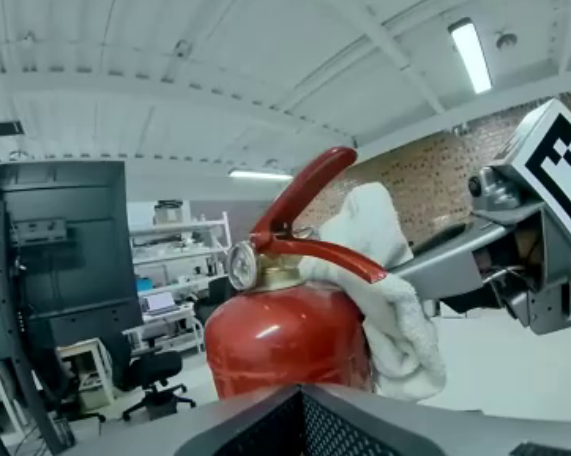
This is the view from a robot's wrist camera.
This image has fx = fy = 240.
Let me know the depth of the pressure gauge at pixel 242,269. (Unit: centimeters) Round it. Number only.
16
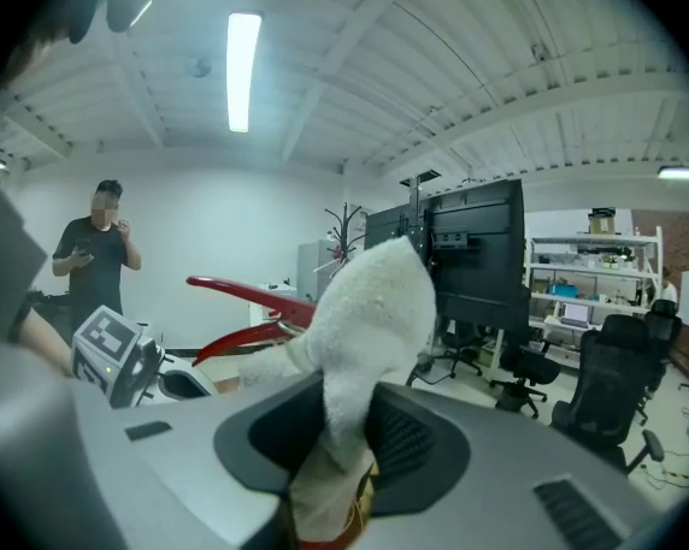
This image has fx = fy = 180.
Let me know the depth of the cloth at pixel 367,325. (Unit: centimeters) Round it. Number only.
8
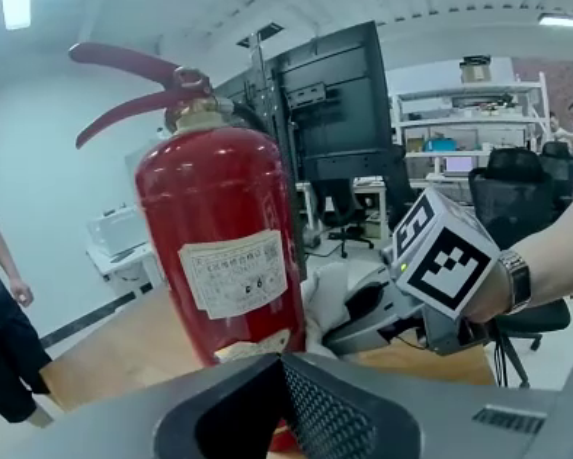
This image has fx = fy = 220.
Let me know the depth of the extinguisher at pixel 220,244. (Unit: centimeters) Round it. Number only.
14
